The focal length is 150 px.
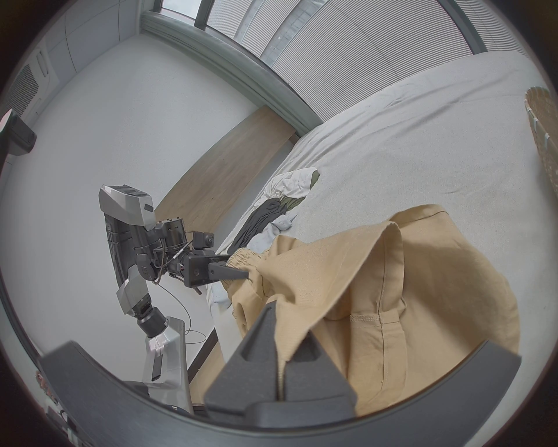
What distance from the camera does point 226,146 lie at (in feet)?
3.313

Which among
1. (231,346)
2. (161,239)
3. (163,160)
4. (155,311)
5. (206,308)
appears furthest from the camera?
(206,308)

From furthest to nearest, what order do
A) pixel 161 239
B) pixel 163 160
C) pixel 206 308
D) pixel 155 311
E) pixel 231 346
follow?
pixel 206 308, pixel 163 160, pixel 155 311, pixel 231 346, pixel 161 239

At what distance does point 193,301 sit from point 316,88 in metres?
1.891

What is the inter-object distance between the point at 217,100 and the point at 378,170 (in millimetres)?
1436

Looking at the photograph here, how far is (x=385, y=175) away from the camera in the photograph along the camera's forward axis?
10.43 inches

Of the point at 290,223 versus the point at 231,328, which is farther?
the point at 290,223

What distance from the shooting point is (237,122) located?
112.8 cm

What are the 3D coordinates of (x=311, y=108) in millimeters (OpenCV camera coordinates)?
(287, -999, 1095)

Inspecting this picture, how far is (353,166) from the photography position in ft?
1.237

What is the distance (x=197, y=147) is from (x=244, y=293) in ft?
3.764

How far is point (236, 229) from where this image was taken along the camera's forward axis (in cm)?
88.7

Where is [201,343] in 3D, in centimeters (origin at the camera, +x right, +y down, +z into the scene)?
(-62.5, 96.2, 94.2)

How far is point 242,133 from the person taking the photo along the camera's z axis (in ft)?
3.500

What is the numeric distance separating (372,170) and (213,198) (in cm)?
92.4

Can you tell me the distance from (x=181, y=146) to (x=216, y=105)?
502 millimetres

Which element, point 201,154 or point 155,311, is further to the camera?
point 201,154

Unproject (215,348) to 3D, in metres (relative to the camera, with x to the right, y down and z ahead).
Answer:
(-0.525, 1.028, 0.971)

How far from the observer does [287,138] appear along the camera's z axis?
1.249 m

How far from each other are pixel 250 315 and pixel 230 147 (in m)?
1.129

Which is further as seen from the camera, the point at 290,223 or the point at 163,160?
the point at 163,160

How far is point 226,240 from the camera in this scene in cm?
87.7

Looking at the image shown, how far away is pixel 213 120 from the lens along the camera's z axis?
1.024m
